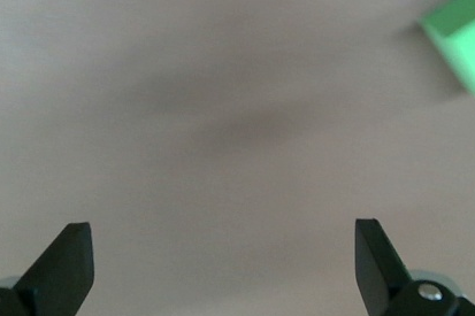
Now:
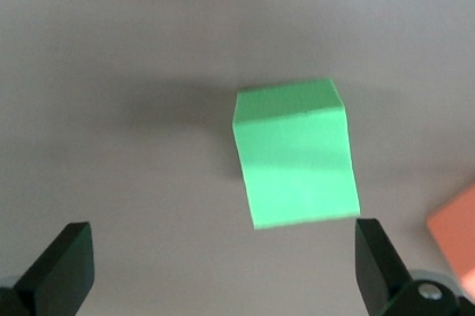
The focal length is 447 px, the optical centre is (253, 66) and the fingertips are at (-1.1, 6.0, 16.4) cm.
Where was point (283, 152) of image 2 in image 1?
out of view
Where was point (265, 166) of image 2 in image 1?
out of view
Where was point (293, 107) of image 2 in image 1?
out of view
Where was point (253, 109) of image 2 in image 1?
[455, 20]
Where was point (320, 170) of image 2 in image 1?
out of view
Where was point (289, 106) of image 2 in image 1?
out of view
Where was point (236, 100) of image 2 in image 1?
[424, 26]
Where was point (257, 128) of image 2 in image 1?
[473, 31]
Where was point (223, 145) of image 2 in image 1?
[429, 72]
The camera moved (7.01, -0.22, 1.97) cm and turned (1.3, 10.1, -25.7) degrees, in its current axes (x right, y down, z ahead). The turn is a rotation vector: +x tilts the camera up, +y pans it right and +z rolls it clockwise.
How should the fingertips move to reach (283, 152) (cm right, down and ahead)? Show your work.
Match in image 1: out of view, so can't triangulate
Depth: about 23.9 cm
Right of the camera = (x - centre x) * depth / focal length = (283 - 253) * 23.9 / 447 = 1.6 cm
Down from the camera = (y - centre y) * depth / focal length = (152 - 66) * 23.9 / 447 = 4.6 cm
Offset = (right, down, depth) - fingertips = (1.6, 4.6, 23.9) - (-1.1, 6.0, 16.4) = (2.7, -1.4, 7.5) cm
Between the fingers? no
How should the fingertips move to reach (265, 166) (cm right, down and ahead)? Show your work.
Match in image 1: out of view, so can't triangulate
Depth: about 24.1 cm
Right of the camera = (x - centre x) * depth / focal length = (265 - 253) * 24.1 / 447 = 0.6 cm
Down from the camera = (y - centre y) * depth / focal length = (166 - 66) * 24.1 / 447 = 5.4 cm
Offset = (right, down, depth) - fingertips = (0.6, 5.4, 24.1) - (-1.1, 6.0, 16.4) = (1.7, -0.6, 7.7) cm
Between the fingers? no
